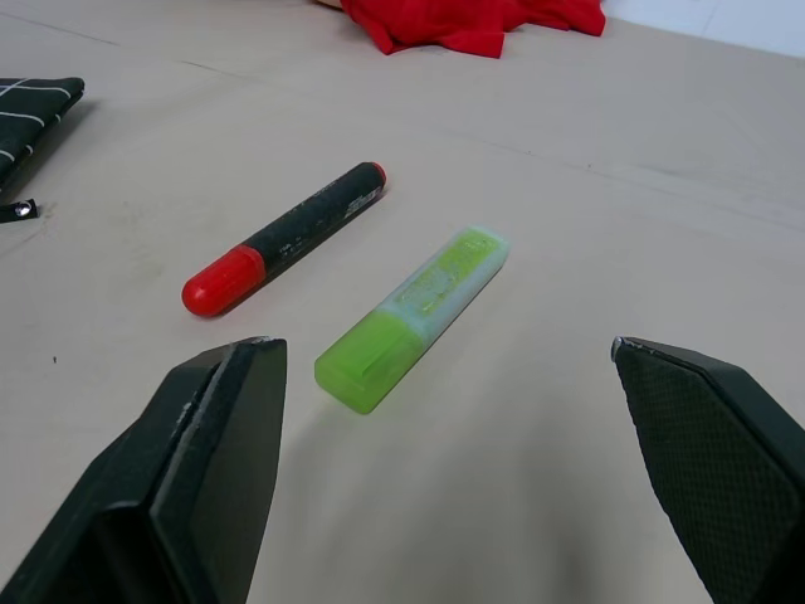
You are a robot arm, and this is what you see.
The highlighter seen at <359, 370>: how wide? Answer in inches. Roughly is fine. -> 1
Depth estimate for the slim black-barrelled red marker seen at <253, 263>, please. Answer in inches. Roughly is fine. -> 7
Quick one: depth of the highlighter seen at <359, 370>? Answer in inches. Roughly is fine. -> 6
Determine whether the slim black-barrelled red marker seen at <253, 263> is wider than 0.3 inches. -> yep
